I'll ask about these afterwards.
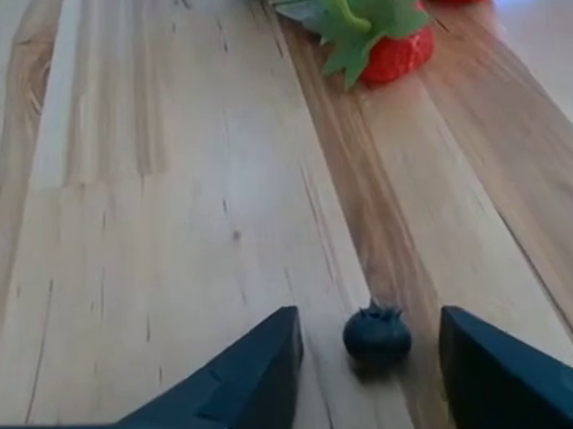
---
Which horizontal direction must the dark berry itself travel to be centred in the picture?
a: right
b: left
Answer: b
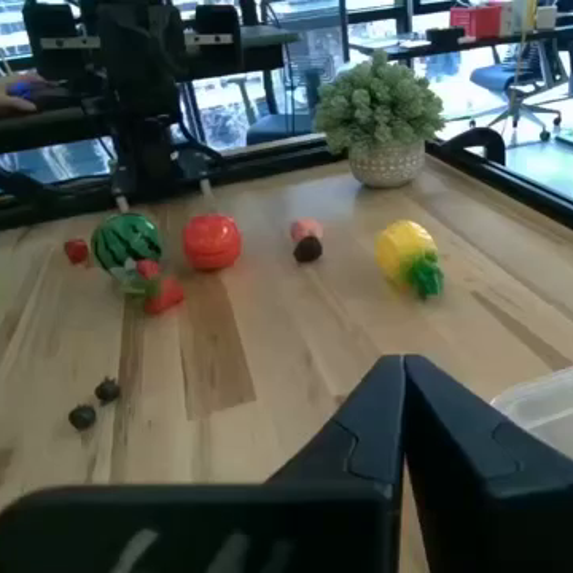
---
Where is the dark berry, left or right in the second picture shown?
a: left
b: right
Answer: a
